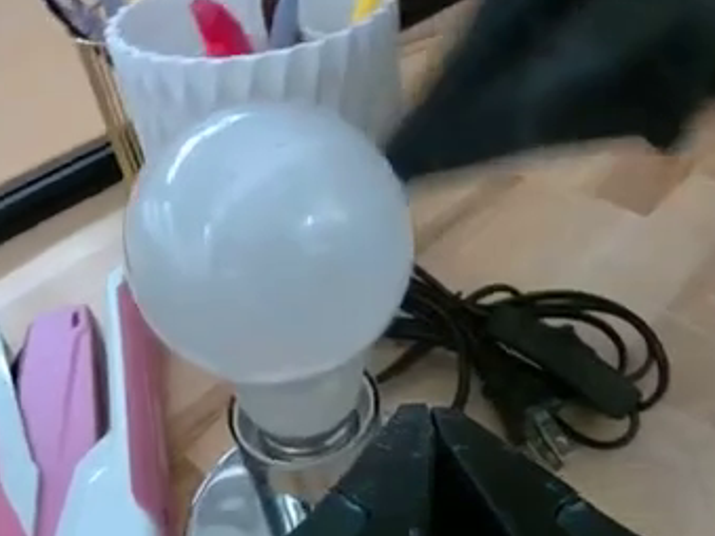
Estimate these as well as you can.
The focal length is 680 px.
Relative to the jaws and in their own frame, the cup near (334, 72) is 0.016 meters left, 0.057 meters up and 0.165 meters forward.
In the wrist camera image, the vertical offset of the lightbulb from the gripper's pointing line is 0.030 meters up.
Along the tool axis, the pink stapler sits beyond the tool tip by 0.124 meters.
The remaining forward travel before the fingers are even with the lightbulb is 0.028 meters.
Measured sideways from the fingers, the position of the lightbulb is 0.025 meters left.
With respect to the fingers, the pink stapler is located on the left.
